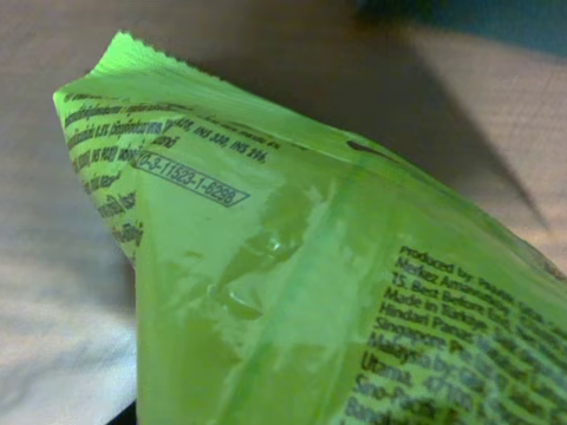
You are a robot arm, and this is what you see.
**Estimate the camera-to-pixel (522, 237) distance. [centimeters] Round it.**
12 cm.

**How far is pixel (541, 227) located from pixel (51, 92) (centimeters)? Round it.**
14 cm.

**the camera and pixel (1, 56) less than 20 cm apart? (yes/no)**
Yes.

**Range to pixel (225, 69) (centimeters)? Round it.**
10 cm.

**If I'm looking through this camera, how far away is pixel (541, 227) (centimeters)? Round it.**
12 cm.

